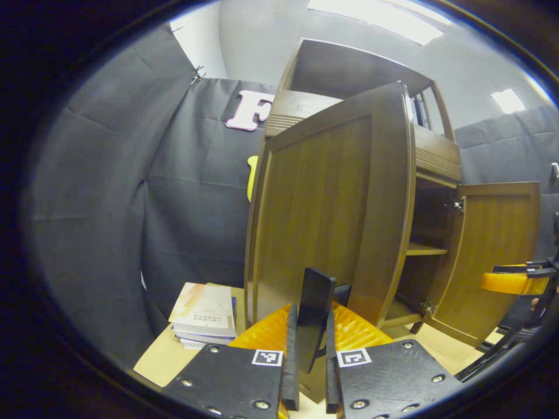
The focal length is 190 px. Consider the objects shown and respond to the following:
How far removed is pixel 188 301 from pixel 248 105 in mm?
636

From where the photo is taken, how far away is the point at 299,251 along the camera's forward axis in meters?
0.15

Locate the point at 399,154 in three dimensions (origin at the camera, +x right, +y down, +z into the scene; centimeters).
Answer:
(7.1, -3.9, 9.1)

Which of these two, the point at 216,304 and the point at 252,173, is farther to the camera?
the point at 252,173

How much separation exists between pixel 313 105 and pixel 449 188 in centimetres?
27.4

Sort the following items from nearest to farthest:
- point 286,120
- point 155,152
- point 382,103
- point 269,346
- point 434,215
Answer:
point 269,346 < point 382,103 < point 286,120 < point 434,215 < point 155,152

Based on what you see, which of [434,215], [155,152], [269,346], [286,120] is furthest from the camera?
[155,152]

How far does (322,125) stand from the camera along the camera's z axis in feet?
0.48

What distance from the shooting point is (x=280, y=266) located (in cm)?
16.9

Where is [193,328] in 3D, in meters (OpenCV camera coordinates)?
(-0.128, 0.182, 0.187)

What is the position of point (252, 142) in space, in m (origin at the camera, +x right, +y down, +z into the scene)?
(-0.088, -0.232, 0.535)

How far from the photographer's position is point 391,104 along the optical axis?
0.304ft

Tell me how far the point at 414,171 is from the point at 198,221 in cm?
53.4

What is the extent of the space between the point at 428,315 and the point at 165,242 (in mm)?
698

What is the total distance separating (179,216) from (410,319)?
0.63 m

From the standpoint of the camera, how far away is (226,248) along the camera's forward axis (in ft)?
1.72

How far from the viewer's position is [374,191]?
10.5 centimetres

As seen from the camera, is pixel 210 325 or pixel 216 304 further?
pixel 216 304

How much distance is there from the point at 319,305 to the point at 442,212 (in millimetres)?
304

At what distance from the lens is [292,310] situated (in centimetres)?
11.3

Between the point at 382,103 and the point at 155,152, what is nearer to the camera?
the point at 382,103

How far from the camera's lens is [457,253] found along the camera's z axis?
0.609ft

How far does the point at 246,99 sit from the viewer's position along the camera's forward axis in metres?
0.53
